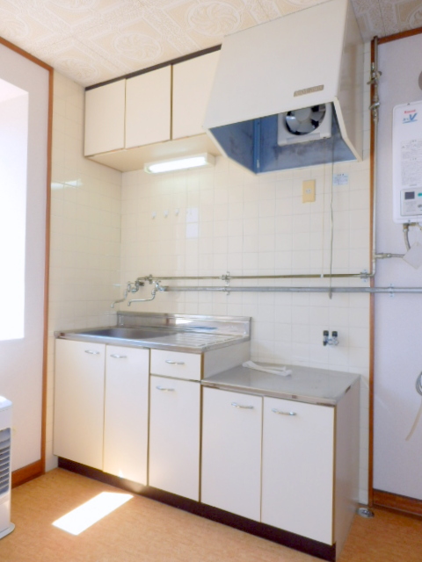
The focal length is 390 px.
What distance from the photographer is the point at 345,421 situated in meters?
1.76

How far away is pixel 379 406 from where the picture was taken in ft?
6.84

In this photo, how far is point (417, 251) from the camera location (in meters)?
1.94

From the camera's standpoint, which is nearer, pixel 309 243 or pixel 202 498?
pixel 202 498

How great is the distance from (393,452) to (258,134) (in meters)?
1.95

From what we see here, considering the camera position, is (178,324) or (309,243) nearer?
(309,243)

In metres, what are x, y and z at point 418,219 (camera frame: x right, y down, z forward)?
(1.04, -0.31, 1.96)

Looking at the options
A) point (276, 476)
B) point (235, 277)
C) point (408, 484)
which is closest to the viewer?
point (276, 476)

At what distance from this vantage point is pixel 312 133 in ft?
6.69

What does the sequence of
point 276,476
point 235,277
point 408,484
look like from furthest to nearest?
point 235,277 > point 408,484 > point 276,476

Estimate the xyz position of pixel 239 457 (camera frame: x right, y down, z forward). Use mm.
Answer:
(133, 824, 1811)

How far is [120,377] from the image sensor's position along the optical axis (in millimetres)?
2236

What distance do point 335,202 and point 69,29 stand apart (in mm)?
1730

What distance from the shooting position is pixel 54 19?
6.59ft

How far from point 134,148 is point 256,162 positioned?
79cm

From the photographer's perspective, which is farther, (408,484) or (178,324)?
(178,324)

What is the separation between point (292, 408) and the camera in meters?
1.67

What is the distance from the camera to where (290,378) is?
1.96m

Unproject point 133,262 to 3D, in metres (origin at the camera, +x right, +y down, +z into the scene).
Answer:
(-0.60, -0.14, 3.00)

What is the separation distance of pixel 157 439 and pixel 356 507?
3.58 feet

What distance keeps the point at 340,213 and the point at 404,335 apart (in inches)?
29.3

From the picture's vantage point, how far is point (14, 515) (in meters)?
1.98

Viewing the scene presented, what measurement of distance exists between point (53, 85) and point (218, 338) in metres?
1.93
